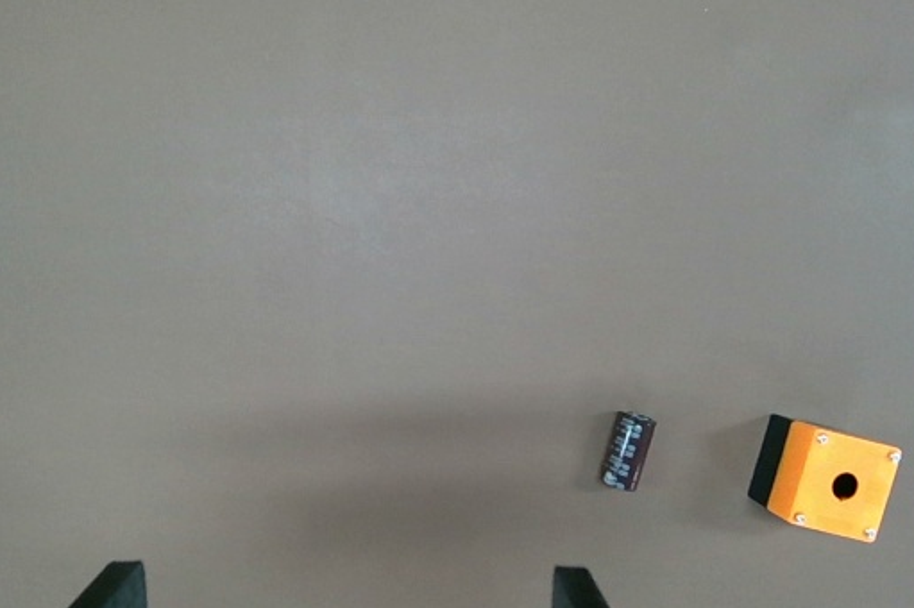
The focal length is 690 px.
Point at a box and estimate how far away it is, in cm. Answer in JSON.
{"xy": [827, 478], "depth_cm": 53.5}
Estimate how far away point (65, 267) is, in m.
0.57
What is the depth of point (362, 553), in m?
0.59
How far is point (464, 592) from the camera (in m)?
0.60
